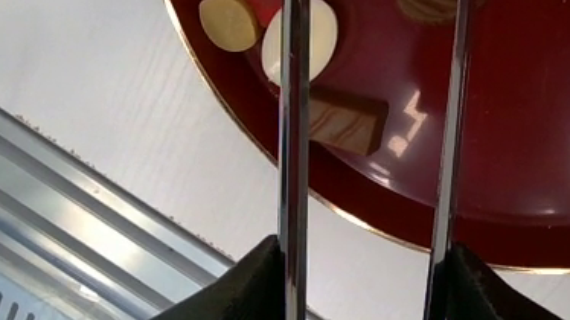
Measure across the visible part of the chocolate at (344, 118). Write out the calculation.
Actual size ≈ 2.3 cm
Edges: (338, 148), (350, 95)
Size in the image = √((350 − 338)² + (148 − 95)²) = 54 px
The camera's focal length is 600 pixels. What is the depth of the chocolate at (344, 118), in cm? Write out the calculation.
Distance = focal length × actual size ÷ size in the image = 600 × 2.3 ÷ 54 = 25.6 cm
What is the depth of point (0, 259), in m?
0.335
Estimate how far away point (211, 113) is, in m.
0.277
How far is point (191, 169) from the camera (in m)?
0.290
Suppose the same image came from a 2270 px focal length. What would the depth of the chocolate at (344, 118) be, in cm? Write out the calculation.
Distance = focal length × actual size ÷ size in the image = 2270 × 2.3 ÷ 54 = 96.7 cm
